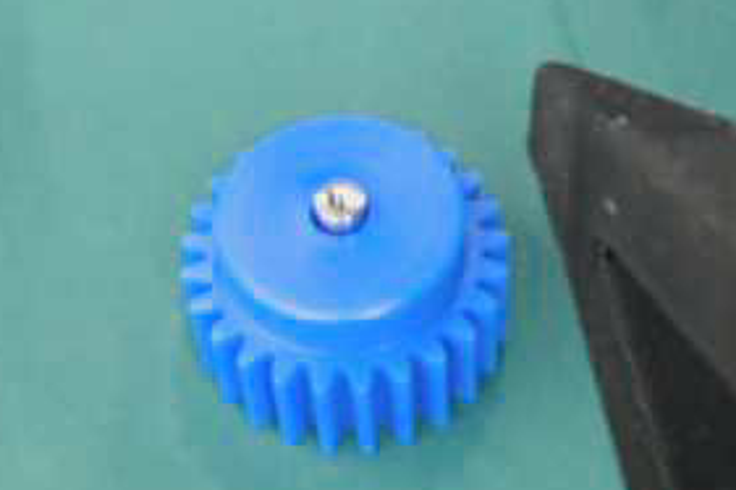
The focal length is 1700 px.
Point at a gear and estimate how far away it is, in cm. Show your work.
Position in the image: (344, 273)
Edges: (184, 285), (506, 285)
Apparent size = 506 − 184 = 322 px
Real size ≈ 7.6 cm
Distance from the camera = focal length × real size / apparent size = 1700 × 7.6 / 322 = 40.1 cm
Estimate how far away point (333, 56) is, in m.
0.491
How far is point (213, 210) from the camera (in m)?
0.408
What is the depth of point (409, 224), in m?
0.395
